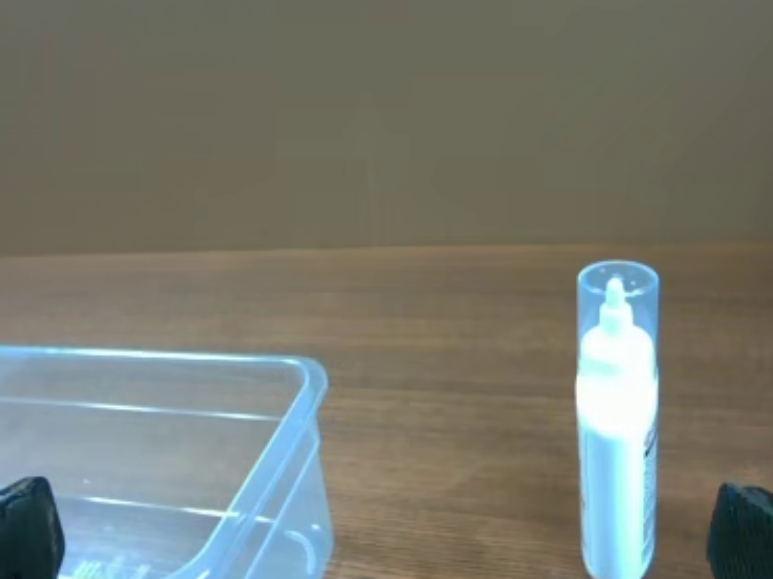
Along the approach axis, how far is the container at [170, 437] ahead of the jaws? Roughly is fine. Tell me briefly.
0.20 metres ahead.
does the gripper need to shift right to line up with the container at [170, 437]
No.
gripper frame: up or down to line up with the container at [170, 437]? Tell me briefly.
Move the gripper down.
